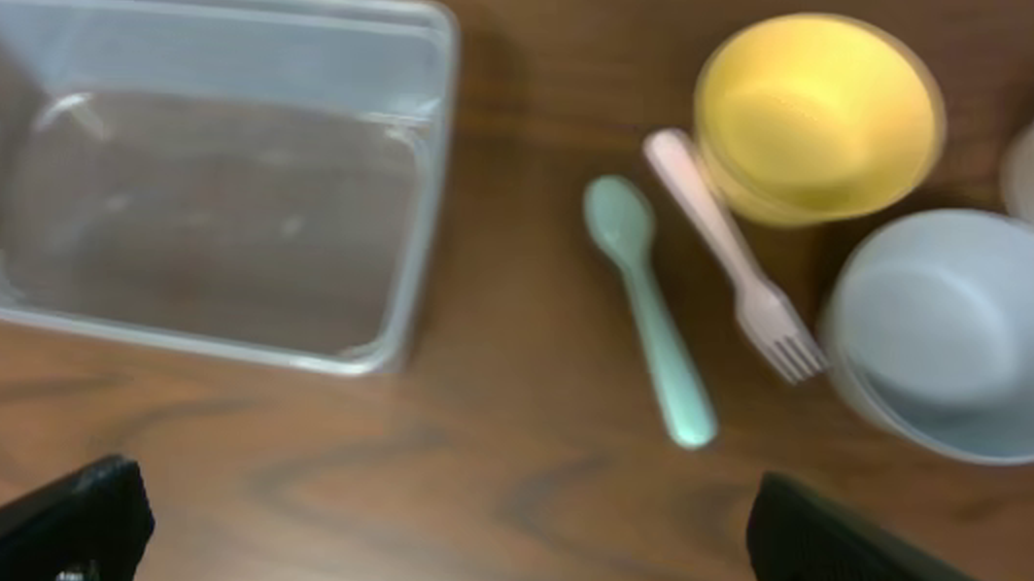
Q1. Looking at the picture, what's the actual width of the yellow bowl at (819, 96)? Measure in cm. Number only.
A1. 12.3

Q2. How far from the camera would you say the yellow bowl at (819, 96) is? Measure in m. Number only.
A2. 0.372

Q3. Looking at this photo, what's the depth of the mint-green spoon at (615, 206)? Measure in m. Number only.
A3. 0.368

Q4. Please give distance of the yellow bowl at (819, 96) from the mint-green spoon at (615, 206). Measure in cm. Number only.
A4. 14.1

